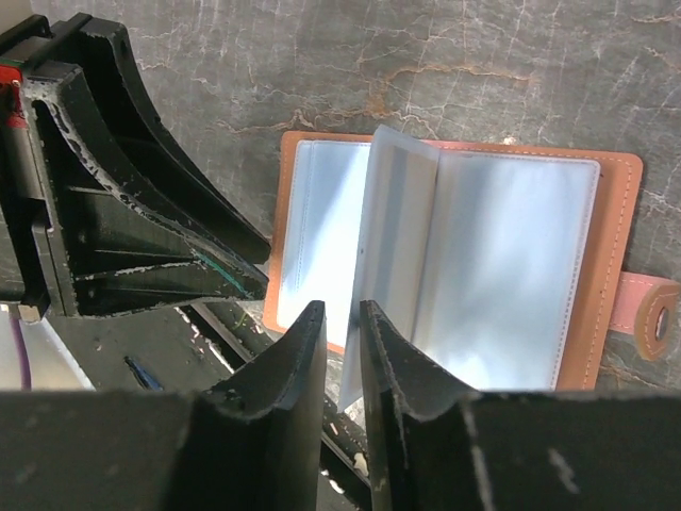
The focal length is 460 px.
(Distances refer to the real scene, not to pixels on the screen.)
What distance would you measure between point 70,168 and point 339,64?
0.129m

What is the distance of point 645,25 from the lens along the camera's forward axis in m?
0.153

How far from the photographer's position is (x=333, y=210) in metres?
0.216

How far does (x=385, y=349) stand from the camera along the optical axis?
99 millimetres

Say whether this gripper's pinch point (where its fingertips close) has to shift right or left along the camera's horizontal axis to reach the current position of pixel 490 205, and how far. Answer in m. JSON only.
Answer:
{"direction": "right", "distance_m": 0.055}

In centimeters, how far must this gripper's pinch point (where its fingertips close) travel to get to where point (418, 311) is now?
4.9

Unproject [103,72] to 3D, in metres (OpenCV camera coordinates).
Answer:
(-0.089, -0.068, 0.173)

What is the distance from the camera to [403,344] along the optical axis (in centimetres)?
10.2

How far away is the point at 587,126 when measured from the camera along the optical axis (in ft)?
0.541

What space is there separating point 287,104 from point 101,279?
0.408 ft

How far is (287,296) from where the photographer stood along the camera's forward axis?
0.234 meters

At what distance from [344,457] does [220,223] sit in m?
0.142

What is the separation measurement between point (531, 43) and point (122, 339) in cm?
30.9

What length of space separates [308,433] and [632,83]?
16.0 cm

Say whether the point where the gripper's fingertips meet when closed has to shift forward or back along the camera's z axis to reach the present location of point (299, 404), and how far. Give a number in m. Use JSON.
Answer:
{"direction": "back", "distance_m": 0.079}

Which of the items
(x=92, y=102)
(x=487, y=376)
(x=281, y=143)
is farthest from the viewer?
(x=281, y=143)

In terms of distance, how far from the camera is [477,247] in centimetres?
17.5

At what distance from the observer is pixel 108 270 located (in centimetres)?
18.1

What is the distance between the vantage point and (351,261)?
0.694 feet

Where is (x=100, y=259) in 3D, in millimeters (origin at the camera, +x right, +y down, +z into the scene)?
(-94, 1, 180)

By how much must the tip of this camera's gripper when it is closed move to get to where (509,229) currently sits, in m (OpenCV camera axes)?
(0.061, -0.027, 0.018)

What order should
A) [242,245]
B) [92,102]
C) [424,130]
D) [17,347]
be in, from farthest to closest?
[17,347], [242,245], [424,130], [92,102]

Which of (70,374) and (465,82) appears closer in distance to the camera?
(465,82)

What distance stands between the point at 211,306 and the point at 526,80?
219 millimetres

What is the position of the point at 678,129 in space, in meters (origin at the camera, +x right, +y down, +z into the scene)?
(0.113, -0.042, 0.150)

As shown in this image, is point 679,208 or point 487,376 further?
point 487,376

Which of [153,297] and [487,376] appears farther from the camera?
[153,297]
